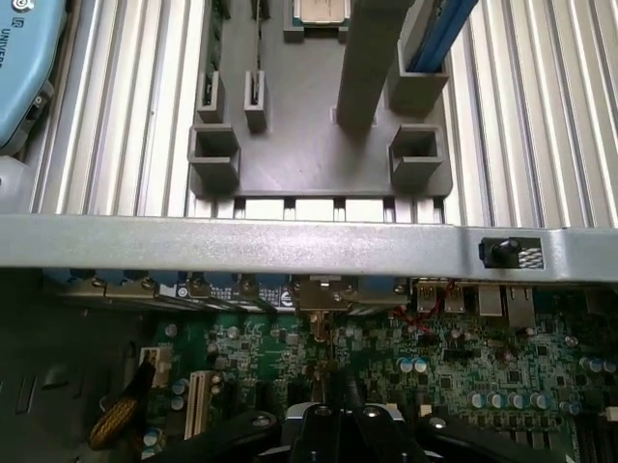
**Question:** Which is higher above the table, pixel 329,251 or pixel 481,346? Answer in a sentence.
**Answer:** Of pixel 329,251 and pixel 481,346, pixel 329,251 is higher.

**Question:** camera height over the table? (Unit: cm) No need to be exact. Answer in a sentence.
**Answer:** The camera is 28 centimeters above the table.

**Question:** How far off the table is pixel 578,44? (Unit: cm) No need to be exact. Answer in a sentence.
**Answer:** Pixel 578,44 is 0 centimeters above the table.

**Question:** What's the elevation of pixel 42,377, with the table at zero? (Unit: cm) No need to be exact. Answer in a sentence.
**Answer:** Relative to the table, the height of pixel 42,377 is 11 centimeters.

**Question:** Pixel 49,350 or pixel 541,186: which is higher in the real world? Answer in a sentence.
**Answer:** The one that's higher is pixel 49,350.

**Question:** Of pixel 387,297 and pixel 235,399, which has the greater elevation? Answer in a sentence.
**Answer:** Of pixel 387,297 and pixel 235,399, pixel 387,297 is higher.

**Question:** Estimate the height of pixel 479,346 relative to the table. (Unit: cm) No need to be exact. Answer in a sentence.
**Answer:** Pixel 479,346 is 2 centimeters above the table.

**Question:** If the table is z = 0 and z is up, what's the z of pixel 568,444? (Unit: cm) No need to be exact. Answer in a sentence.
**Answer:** Measured up from the table, pixel 568,444 is at 2 centimeters.

